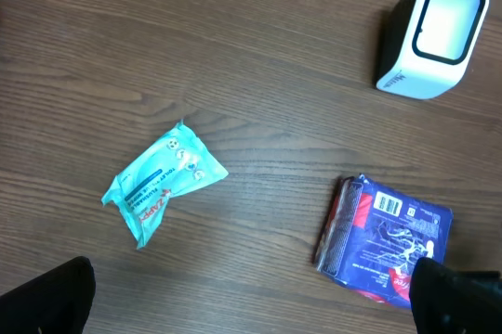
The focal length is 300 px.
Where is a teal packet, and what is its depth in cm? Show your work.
Location: (176, 167)
Opposite edges: (123, 216), (205, 146)
Apparent span = √((205 - 123)² + (216 - 146)²) = 108 px
Real span ≈ 11.8 cm
Depth = focal length · real span / apparent span = 300 · 11.8 / 108 = 32.8 cm
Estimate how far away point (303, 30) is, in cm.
39.8
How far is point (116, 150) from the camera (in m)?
0.345
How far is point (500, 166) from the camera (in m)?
0.433
